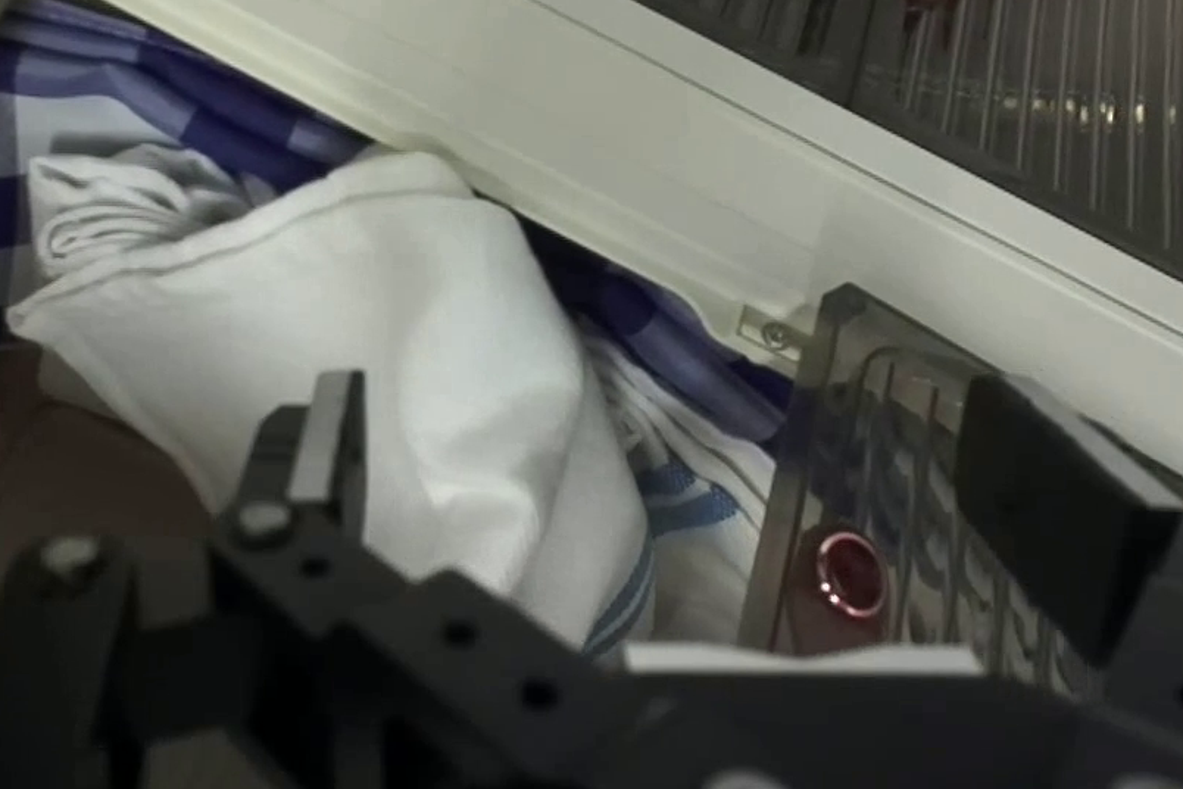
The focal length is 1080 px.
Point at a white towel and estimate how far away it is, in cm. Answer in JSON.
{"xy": [375, 276], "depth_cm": 24.2}
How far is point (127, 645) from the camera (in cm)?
9.8
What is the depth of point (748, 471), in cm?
29.6
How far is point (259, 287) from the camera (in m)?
0.257
